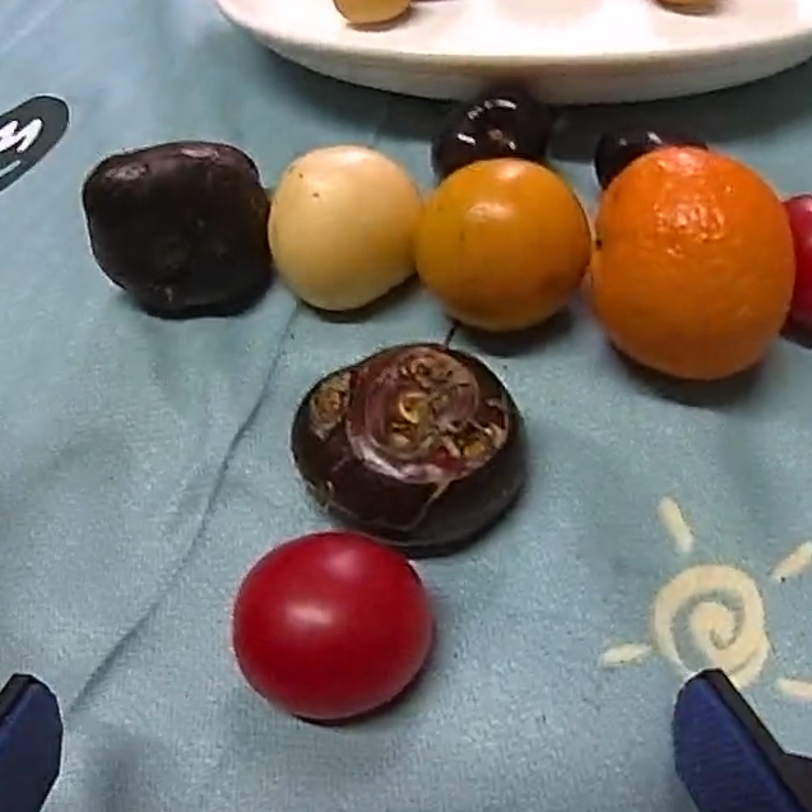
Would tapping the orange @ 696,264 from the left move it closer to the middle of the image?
No.

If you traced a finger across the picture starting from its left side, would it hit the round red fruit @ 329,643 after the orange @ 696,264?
No.

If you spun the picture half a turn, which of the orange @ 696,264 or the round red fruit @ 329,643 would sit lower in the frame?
The orange.

